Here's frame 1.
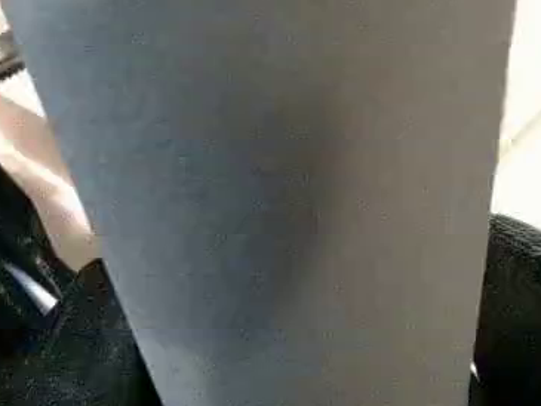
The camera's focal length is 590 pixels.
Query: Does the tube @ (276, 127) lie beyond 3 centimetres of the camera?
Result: Yes.
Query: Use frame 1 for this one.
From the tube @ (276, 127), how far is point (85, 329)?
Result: About 3.8 centimetres.
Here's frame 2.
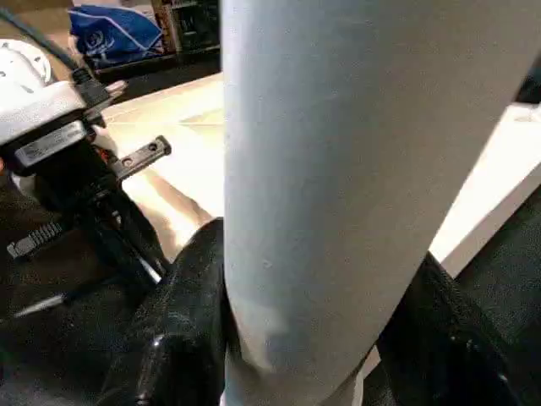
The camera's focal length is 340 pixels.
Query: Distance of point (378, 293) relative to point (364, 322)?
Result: About 0.9 centimetres.
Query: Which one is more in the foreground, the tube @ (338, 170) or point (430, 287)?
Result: The tube @ (338, 170).
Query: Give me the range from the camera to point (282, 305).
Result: About 6.2 centimetres.
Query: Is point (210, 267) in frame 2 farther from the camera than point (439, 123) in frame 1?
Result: Yes.
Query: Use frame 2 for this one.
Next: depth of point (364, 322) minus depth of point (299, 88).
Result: About 2.6 centimetres.
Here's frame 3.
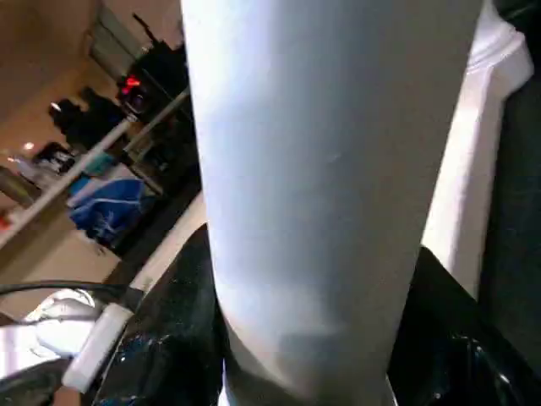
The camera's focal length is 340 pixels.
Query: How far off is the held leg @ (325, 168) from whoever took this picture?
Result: About 4.6 centimetres.
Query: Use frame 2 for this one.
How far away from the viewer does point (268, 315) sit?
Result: About 6.5 centimetres.
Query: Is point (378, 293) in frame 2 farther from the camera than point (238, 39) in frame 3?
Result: Yes.
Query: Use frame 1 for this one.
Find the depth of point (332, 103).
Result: About 4.5 centimetres.
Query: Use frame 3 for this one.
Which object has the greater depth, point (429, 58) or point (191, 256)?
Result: Point (191, 256).
